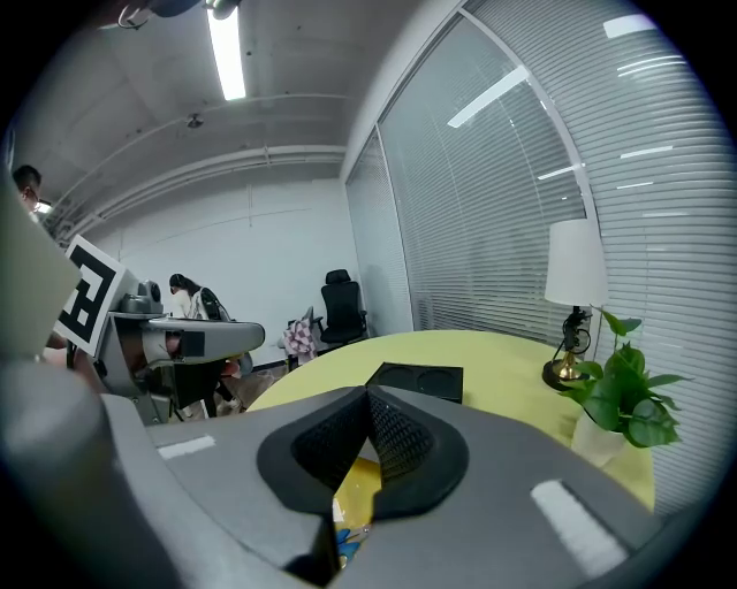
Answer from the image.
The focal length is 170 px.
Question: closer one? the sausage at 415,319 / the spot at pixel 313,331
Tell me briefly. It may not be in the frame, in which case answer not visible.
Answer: not visible

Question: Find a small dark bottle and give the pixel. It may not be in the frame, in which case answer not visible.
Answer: not visible

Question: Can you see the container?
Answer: Yes.

